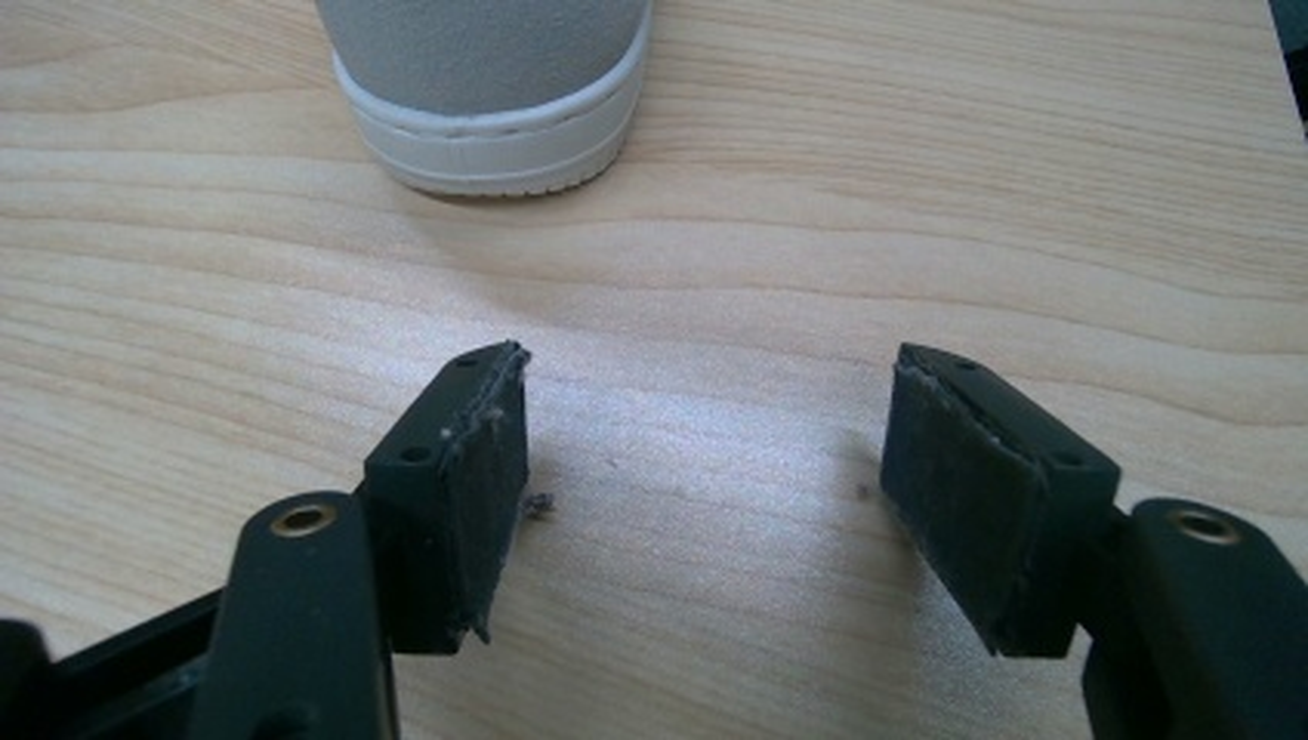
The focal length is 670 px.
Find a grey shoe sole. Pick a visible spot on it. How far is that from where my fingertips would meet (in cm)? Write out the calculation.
Where the fingertips would meet: at (706, 408), depth ≈ 11.2 cm
Grey shoe sole: at (532, 149), depth ≈ 12.0 cm
Forward = object depth - fingertip depth = 12.0 - 11.2 = 0.8 cm
Right of the fingertips ≈ -3.0 cm
Down from the fingertips ≈ -4.6 cm
Distance = √(forward² + right² + down²) = √(0.8² + (-3.0)² + (-4.6)²) = 5.5 cm
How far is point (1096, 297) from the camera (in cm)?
12.4
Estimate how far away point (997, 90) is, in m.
0.15
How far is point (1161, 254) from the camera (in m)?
0.13
